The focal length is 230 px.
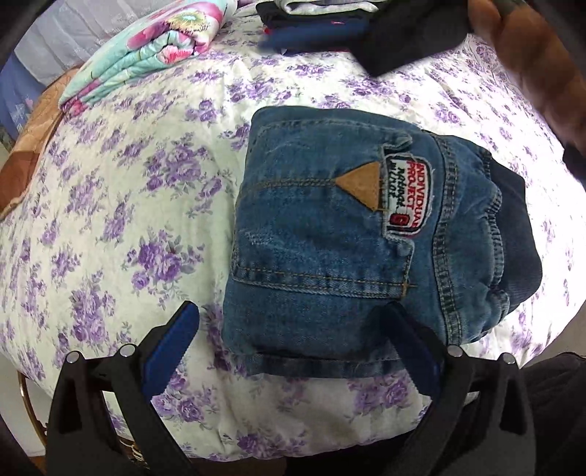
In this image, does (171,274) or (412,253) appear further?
(171,274)

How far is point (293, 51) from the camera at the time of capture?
0.931ft

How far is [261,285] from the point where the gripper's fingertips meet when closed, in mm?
31

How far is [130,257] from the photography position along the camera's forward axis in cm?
15.0

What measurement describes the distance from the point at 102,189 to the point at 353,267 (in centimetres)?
27.2

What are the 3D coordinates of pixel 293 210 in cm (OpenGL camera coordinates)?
(0.2, 1.5, -11.1)

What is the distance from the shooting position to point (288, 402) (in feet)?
0.384

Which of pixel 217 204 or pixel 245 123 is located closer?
pixel 217 204

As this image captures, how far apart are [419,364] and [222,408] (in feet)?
0.403

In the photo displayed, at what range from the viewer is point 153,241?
0.154 meters

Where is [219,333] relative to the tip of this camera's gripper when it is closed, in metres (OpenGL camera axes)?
(-0.046, -0.026, -0.005)

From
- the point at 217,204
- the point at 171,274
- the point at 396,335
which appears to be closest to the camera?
the point at 396,335

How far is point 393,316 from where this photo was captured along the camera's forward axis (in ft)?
0.299

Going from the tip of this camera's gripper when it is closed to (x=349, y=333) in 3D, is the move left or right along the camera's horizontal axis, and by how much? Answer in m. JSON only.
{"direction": "right", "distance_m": 0.029}

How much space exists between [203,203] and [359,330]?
0.487ft

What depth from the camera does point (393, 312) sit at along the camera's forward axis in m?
0.092

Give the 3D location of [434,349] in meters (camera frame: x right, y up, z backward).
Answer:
(0.053, -0.040, -0.063)

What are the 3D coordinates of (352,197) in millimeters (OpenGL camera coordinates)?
(31, 21, -107)

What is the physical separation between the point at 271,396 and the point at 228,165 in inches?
7.40

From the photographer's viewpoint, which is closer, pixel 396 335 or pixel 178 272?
pixel 396 335

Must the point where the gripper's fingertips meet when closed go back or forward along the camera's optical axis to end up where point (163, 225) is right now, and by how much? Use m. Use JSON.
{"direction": "forward", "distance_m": 0.030}

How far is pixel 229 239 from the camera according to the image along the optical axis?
164mm

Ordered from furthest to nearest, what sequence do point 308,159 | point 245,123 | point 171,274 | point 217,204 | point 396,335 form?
point 245,123 > point 217,204 > point 171,274 > point 308,159 > point 396,335

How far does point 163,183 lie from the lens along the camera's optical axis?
17.7cm

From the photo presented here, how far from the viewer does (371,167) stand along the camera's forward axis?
0.350 feet

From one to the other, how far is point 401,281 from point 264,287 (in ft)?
0.223

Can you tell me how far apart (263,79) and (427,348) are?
1.088ft
